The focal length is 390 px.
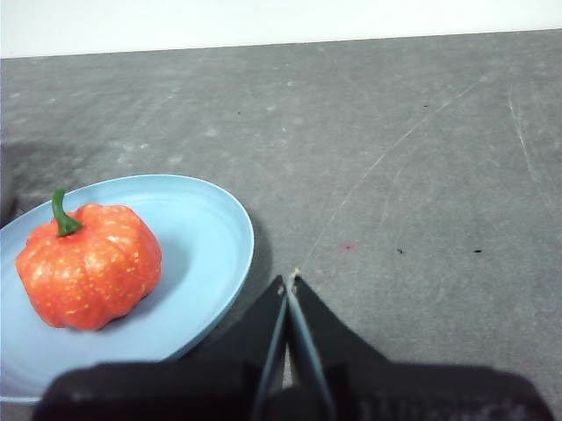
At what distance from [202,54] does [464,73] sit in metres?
0.43

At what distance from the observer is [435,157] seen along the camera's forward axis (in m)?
0.38

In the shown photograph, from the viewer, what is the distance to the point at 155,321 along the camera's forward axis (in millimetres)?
254

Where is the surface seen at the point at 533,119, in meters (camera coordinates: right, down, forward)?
(0.260, -0.095, 0.422)

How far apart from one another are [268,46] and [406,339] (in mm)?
625

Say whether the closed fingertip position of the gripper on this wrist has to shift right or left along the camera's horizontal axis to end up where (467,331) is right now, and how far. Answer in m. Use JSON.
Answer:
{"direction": "right", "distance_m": 0.105}

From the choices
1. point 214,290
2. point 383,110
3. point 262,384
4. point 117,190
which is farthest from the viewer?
point 383,110

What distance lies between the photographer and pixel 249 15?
707 mm

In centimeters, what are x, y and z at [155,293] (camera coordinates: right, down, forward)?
(-9.1, 5.8, 27.2)

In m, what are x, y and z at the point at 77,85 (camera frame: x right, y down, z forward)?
(-0.330, -0.194, 0.624)

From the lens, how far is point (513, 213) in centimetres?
30.8

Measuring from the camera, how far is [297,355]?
4.07 inches

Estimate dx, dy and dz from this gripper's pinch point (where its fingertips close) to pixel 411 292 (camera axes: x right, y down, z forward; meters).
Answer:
(0.080, 0.028, 0.124)

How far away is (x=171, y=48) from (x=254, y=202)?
53.9 centimetres

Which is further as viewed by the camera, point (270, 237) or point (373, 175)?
point (373, 175)

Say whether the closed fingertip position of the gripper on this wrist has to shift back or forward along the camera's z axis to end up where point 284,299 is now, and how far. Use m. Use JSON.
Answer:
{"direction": "back", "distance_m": 0.025}

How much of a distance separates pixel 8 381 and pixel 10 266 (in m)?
0.10

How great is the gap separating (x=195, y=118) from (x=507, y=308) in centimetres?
39.5

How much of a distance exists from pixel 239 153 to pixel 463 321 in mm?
269

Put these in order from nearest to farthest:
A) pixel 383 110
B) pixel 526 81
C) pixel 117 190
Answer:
pixel 117 190 → pixel 383 110 → pixel 526 81

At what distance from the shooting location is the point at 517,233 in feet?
0.95

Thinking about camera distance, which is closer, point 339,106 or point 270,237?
point 270,237

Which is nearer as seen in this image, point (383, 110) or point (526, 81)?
point (383, 110)

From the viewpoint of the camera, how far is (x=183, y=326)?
249 mm

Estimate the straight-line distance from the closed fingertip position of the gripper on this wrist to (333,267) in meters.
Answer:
0.15

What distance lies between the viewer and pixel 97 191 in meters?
0.34

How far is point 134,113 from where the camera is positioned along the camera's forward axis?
1.708 feet
